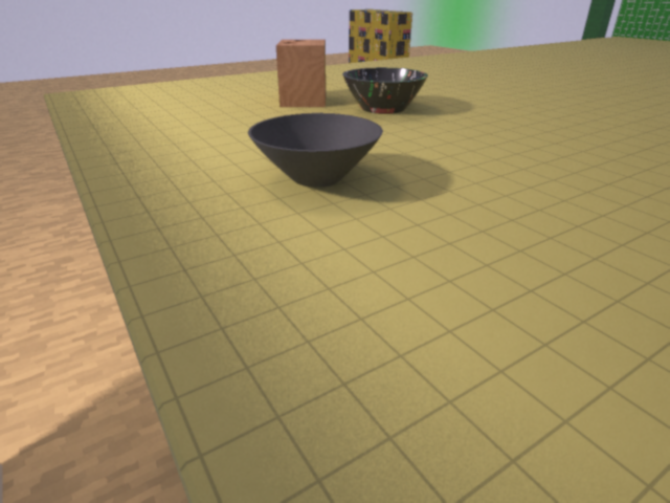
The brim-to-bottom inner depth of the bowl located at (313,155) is 2.9 centimeters.
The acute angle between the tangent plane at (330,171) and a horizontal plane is 49 degrees.
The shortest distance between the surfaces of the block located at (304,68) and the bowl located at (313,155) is 17.3 centimeters.
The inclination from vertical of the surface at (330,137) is 40 degrees.
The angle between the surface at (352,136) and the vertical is 39 degrees.
